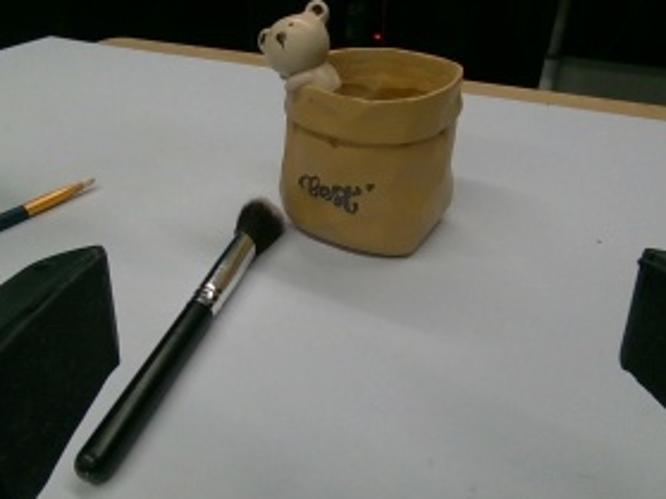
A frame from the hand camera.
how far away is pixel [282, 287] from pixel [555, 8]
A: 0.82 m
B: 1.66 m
B

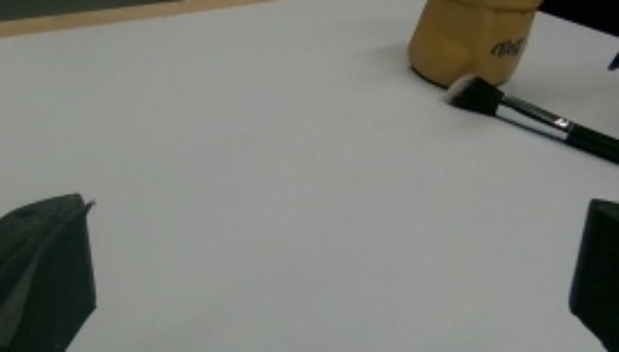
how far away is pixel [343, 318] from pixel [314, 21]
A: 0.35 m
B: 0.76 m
A

